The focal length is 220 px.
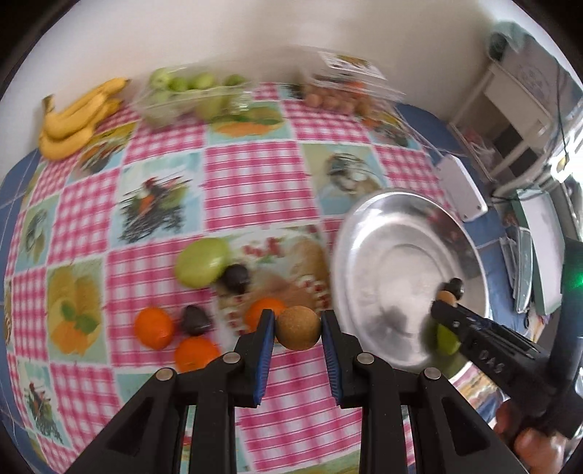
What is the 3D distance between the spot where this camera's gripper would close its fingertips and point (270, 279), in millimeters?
88

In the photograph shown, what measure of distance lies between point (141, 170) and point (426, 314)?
1.320 ft

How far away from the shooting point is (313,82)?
0.833ft

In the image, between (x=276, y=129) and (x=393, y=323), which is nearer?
(x=393, y=323)

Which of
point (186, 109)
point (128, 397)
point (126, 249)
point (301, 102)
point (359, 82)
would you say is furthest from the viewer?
point (301, 102)

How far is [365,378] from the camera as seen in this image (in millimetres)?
69

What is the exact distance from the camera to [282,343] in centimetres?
11.5

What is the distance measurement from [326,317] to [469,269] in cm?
26.6

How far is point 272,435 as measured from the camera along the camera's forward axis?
15.9 centimetres

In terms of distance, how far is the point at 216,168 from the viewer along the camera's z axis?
0.806 feet

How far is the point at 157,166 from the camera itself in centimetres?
23.2

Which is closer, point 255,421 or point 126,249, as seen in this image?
point 255,421

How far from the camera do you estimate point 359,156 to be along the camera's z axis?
0.295 m

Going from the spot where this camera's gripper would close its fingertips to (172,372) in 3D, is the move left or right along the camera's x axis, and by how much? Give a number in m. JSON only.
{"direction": "left", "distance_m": 0.044}

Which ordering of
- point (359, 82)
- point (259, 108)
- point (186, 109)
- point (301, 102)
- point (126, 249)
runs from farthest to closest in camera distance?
1. point (301, 102)
2. point (259, 108)
3. point (359, 82)
4. point (186, 109)
5. point (126, 249)

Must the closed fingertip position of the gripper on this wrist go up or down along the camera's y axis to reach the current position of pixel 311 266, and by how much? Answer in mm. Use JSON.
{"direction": "up", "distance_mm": 25}

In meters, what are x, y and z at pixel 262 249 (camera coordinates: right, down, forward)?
(-0.033, -0.007, 0.222)

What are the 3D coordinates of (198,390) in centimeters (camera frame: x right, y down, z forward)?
(-3.3, 4.5, 6.1)

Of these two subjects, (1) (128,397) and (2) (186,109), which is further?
(2) (186,109)

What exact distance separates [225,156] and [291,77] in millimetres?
256

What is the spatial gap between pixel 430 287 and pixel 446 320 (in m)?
0.099

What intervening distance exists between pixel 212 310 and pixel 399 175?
0.312 metres

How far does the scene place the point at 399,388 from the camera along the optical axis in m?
0.062

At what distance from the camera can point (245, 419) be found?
0.530 feet

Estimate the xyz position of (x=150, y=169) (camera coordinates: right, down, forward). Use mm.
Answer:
(-186, -112, 229)

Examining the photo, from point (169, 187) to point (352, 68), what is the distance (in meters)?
0.336

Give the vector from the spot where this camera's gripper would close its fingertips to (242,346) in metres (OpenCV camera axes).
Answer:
(-0.022, 0.003, -0.043)
